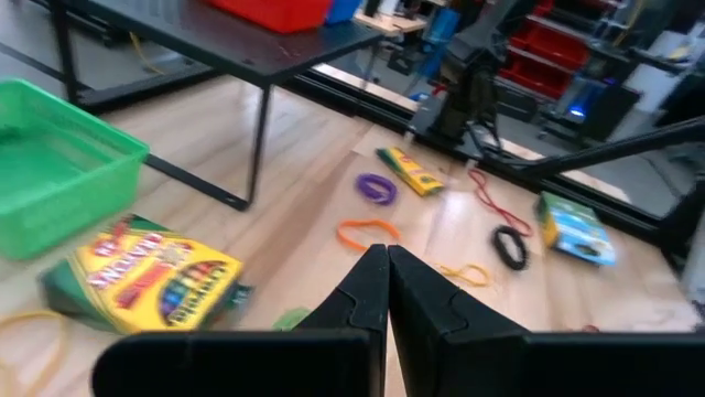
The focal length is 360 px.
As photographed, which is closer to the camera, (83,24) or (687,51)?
(83,24)

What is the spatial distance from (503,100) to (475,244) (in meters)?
3.65

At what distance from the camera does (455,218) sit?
0.44 m

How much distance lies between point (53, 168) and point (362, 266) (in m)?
0.35

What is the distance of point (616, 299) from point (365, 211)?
0.30m

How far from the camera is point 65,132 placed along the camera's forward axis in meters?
0.31

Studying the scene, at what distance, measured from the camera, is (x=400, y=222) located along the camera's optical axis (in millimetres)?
400

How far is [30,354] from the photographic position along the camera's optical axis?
0.20 metres

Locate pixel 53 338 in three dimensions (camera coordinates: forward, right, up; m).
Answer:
(0.211, -0.180, -0.081)

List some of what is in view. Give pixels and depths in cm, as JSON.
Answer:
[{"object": "yellow crayon box", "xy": [137, 275], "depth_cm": 22.9}]

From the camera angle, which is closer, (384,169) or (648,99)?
(384,169)

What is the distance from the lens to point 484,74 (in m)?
0.49

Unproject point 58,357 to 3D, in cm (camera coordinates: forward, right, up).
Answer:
(20.4, -17.1, -9.0)

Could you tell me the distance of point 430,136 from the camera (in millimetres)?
563

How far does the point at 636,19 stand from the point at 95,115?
4.11 metres

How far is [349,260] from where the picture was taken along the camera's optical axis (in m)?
0.33

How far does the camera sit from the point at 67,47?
32.7 centimetres

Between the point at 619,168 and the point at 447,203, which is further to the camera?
the point at 619,168
